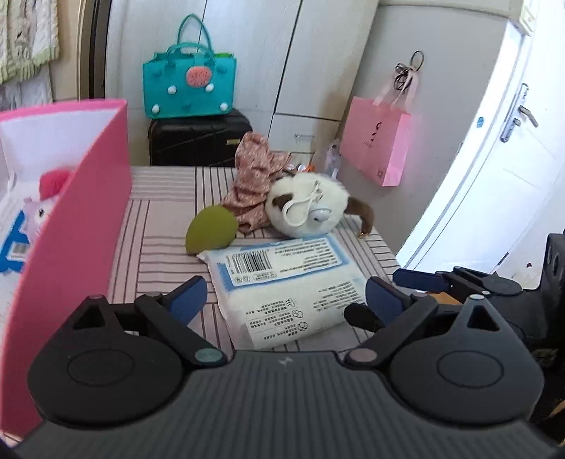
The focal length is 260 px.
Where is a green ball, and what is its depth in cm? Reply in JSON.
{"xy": [212, 228], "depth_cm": 22.9}
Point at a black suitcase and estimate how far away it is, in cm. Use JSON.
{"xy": [198, 141], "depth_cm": 80.0}
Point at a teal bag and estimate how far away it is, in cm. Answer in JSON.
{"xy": [183, 85], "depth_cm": 69.9}
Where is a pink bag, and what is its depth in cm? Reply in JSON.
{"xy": [377, 126], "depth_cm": 85.9}
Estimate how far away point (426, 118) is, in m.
0.723
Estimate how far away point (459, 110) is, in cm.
59.5
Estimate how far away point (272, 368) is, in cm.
5.5
